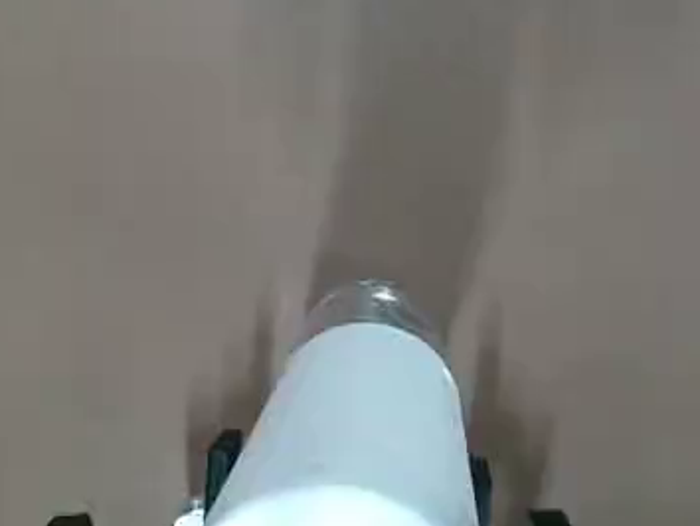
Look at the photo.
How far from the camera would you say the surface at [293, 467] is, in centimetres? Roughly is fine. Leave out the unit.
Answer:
14
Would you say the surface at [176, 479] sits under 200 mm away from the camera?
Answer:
nope
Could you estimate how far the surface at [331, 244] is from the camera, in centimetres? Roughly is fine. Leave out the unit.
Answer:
31
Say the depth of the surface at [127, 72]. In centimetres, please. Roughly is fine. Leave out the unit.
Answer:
30
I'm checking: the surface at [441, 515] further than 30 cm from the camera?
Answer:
nope
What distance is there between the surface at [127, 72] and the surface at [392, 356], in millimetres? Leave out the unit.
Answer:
165
